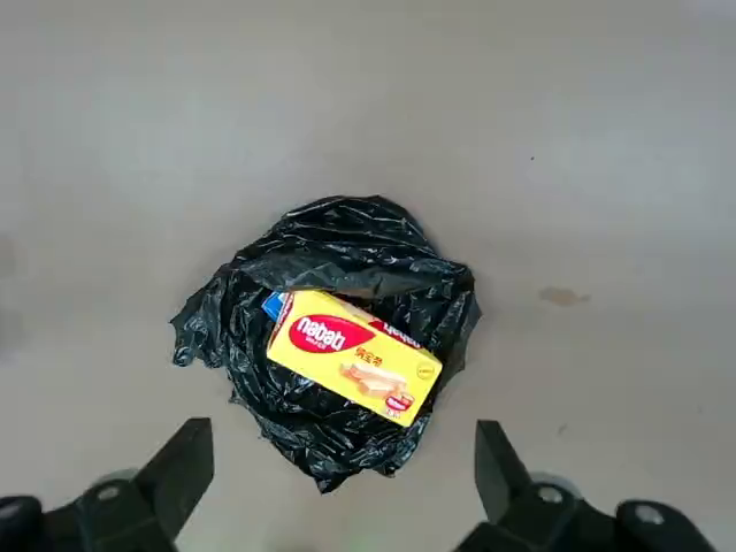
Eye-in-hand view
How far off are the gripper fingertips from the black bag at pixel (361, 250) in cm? 42
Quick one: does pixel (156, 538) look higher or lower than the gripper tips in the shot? lower
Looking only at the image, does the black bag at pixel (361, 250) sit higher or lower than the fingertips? higher
